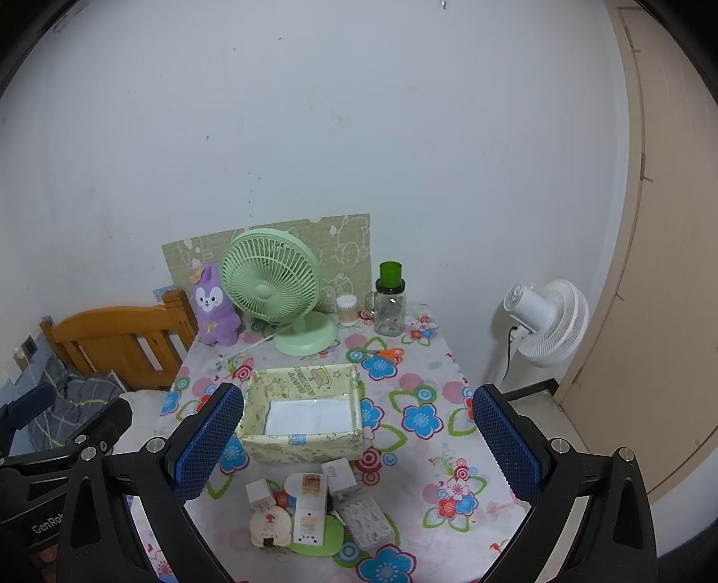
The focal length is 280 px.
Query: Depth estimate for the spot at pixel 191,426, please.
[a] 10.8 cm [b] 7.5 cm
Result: b
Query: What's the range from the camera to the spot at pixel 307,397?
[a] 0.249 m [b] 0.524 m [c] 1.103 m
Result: b
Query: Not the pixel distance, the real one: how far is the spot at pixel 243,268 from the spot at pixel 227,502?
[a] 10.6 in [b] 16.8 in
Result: b
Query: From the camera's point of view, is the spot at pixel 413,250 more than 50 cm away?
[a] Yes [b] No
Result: a
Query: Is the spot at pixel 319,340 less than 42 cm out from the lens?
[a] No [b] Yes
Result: a
